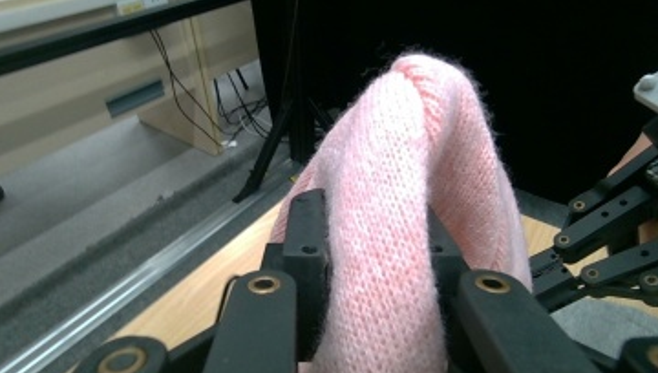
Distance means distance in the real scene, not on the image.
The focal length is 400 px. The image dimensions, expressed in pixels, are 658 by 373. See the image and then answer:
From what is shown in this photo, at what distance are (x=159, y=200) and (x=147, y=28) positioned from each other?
0.694 m

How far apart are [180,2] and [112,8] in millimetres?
294

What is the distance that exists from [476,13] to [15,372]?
1504 mm

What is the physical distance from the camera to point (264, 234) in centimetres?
50.6

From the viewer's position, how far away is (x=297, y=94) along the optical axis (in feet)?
4.741

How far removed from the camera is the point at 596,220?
8.39 inches

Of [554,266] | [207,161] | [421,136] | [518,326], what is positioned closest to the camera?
[518,326]

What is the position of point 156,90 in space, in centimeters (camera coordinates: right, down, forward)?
(-60.2, -33.4, 136.7)

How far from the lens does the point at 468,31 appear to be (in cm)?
114.7

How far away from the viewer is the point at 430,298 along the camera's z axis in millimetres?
76

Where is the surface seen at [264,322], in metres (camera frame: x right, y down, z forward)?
(-0.010, 0.022, 0.062)

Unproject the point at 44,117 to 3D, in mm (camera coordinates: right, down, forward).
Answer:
(-807, -195, 1096)

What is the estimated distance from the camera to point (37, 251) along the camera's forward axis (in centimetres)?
123.6

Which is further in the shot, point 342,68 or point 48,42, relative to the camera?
point 342,68

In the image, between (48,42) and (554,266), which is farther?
(48,42)

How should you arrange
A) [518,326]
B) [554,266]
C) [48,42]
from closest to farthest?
[518,326], [554,266], [48,42]

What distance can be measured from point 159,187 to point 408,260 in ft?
5.146

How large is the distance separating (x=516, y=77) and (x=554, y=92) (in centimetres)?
10.8

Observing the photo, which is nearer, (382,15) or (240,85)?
(382,15)

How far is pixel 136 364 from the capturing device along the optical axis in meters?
0.055

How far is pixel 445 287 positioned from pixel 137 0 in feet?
4.508

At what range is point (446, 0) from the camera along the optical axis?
113.0cm

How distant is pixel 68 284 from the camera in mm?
1138
